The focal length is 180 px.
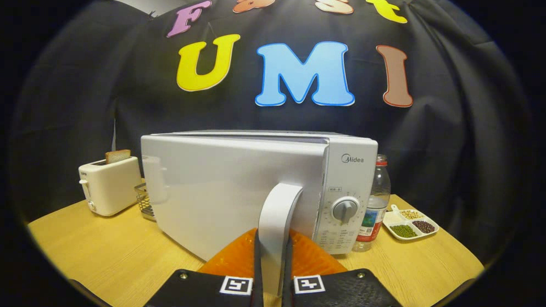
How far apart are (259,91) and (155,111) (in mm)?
502

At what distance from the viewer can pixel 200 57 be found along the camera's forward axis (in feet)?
2.043

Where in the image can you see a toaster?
(109,185)

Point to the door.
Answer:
[224,190]

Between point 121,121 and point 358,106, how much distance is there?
3.703ft

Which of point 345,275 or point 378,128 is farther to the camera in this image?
point 378,128

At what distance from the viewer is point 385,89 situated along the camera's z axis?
1.670ft

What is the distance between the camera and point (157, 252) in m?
0.237

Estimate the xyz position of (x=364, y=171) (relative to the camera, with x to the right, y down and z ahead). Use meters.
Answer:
(0.126, 0.028, 0.224)

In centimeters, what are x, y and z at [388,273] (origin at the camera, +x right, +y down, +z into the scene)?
(19.9, 23.4, 19.0)

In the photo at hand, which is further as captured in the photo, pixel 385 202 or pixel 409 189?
pixel 409 189

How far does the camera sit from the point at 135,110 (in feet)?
2.273

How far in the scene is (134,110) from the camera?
0.694 meters

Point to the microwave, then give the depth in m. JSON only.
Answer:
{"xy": [345, 174], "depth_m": 0.229}

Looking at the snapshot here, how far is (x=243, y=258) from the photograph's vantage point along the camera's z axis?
0.277 ft

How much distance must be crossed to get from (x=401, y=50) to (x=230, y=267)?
87.5cm

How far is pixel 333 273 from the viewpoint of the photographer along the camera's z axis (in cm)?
6.2

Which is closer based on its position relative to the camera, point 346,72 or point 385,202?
point 385,202

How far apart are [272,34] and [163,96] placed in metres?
0.557

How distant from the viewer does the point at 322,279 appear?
2.35 inches
